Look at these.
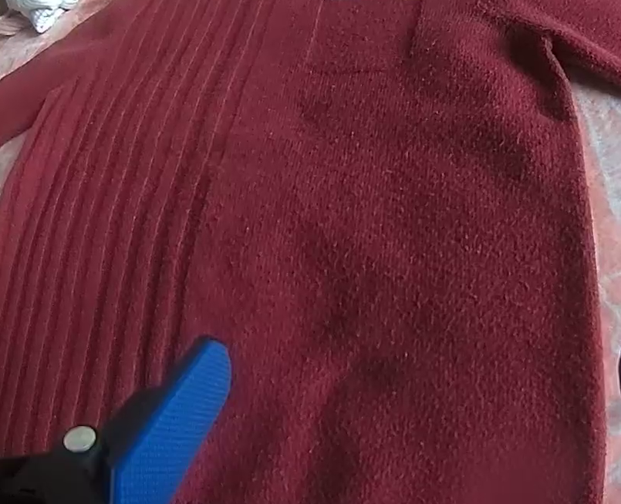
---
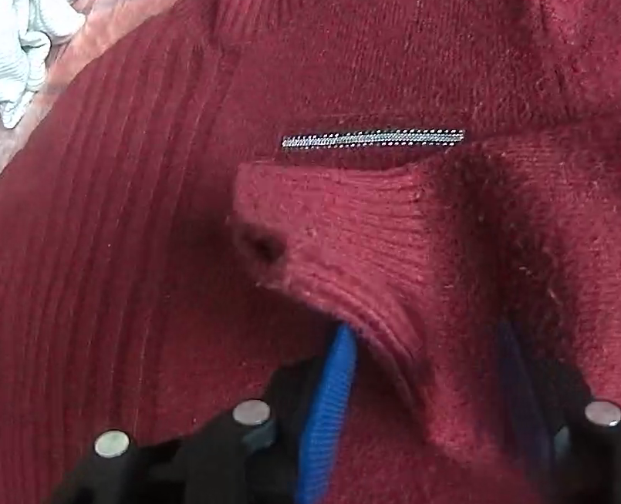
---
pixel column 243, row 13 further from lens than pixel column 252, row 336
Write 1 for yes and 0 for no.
1

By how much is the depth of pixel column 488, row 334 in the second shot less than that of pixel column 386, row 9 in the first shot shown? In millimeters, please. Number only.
216

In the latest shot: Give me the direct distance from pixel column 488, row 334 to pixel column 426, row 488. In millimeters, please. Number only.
57

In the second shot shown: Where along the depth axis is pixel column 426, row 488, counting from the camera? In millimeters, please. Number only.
140

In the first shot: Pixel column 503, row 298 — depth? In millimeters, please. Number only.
232

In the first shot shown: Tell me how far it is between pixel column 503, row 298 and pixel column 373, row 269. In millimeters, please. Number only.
73

